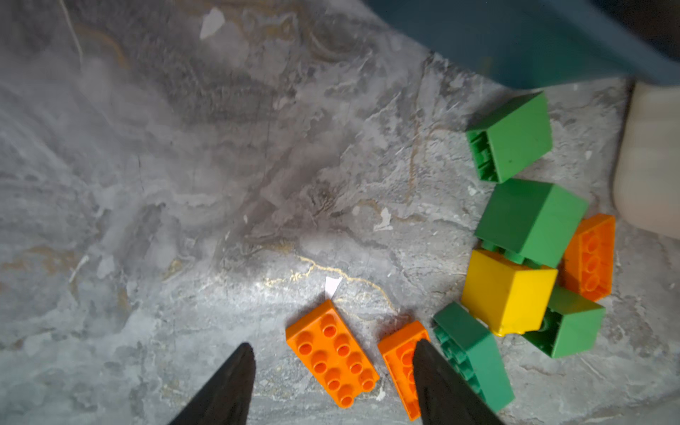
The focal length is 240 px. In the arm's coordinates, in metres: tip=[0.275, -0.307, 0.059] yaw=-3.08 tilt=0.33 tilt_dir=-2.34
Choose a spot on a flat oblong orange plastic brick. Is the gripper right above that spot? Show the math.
Flat oblong orange plastic brick: pixel (333, 355)
Spot straight below the gripper: (309, 291)
Error right in the picture ≈ 0.012 m
Error up in the picture ≈ -0.037 m
Picture right, in the arm's axes = (cos(yaw), sin(yaw)) = (cos(-3.08), sin(-3.08)) = (-0.998, -0.062)
Picture up, in the arm's axes = (-sin(yaw), cos(yaw)) = (0.062, -0.998)
Move = error right × picture right + error up × picture up = 0.012 × (-0.998, -0.062) + (-0.037) × (0.062, -0.998) = (-0.014, 0.036) m
Goal = tip + move = (0.275, -0.307) + (-0.014, 0.036) = (0.261, -0.271) m
Length of the move = √((-0.014)² + 0.036²) = 0.039 m
Lined up (within 0.02 m)? 0.039 ≥ 0.02, so no
